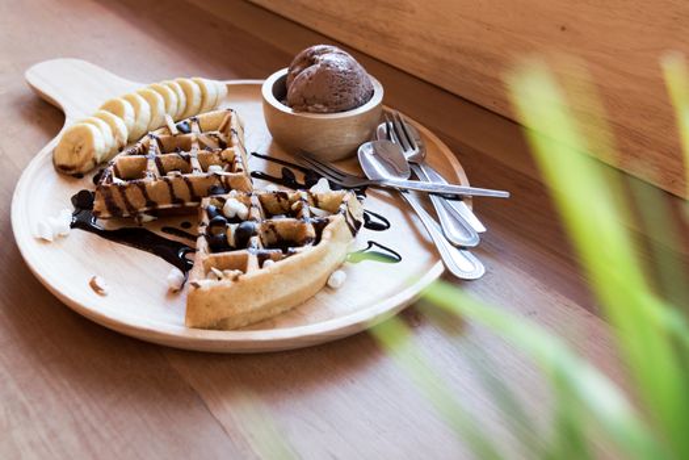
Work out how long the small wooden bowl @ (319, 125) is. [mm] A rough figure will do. 73
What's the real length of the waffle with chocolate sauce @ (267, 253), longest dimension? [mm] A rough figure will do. 111
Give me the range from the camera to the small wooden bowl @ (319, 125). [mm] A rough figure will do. 654
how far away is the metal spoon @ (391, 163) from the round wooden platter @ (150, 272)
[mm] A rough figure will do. 184
